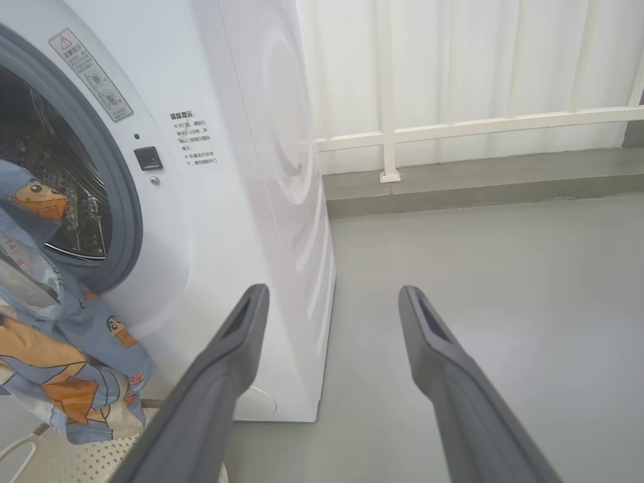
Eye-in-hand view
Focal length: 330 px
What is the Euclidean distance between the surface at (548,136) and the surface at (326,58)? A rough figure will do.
857 millimeters.
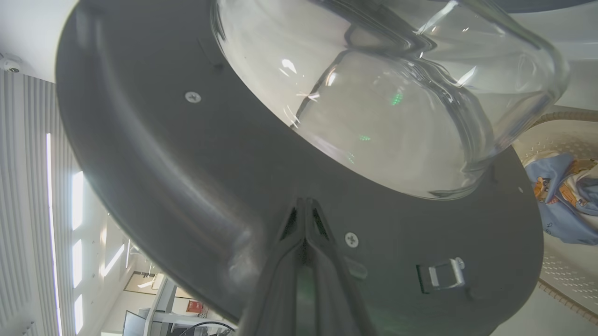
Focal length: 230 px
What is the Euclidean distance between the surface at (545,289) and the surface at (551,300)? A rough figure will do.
19 millimeters.
